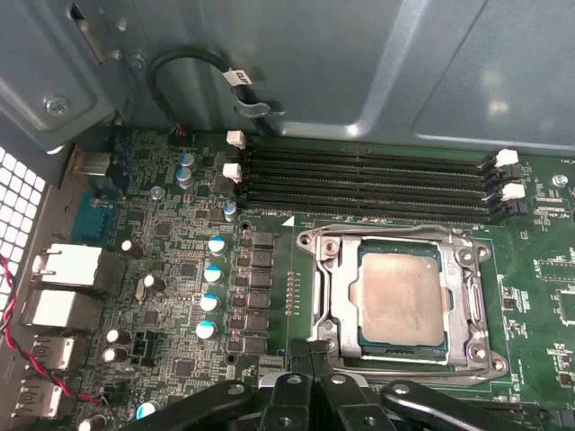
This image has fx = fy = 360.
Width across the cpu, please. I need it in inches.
about 1.7 inches

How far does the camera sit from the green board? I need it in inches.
about 7.1 inches

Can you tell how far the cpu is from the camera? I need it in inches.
about 6.7 inches

